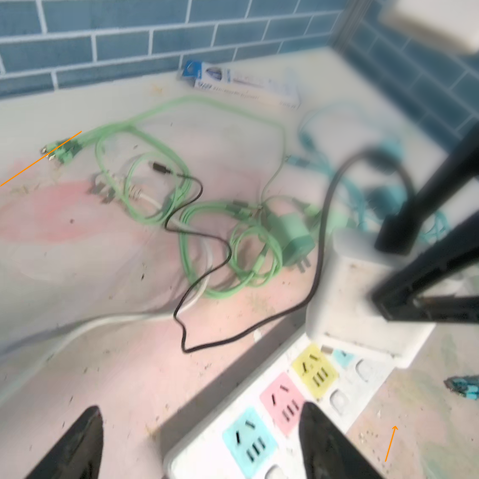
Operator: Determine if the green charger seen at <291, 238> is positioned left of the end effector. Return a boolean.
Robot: false
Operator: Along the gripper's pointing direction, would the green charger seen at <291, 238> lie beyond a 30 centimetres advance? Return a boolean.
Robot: false
